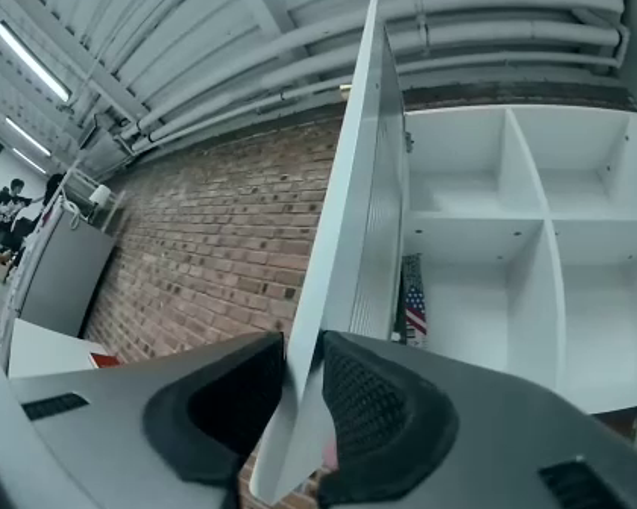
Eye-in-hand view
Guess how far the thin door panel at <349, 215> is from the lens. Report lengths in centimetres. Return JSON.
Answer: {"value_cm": 12.8}
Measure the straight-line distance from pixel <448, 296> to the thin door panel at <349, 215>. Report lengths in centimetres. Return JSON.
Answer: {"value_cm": 54.4}
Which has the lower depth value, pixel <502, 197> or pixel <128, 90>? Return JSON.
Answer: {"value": "pixel <502, 197>"}
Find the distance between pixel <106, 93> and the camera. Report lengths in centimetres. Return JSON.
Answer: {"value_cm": 142.9}
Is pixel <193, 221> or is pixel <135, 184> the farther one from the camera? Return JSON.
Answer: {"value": "pixel <135, 184>"}
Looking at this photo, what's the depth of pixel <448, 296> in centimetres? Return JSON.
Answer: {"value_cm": 55.3}
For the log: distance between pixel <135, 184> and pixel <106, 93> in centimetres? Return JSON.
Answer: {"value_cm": 103.7}
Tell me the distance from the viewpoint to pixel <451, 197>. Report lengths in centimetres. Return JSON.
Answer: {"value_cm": 62.0}
